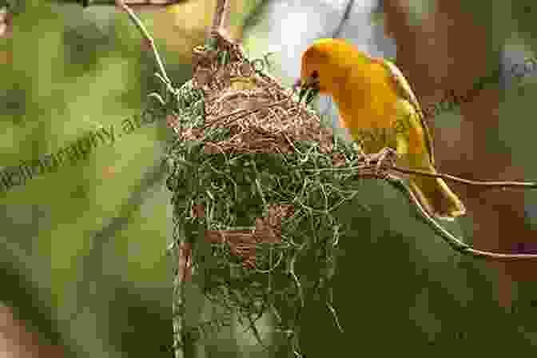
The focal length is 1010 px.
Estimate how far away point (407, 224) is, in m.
0.65
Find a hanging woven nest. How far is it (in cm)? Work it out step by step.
Position in the image: (253, 184)
Endpoints: (217, 33), (294, 347)
Size in pixels = √((294 - 217)² + (347 - 33)²) = 323 px
Physical size ≈ 16.5 cm
Depth = focal length · physical size / size in pixels = 1010 · 16.5 / 323 = 51.6 cm
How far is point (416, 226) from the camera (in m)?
0.65
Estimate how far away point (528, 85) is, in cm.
64.9
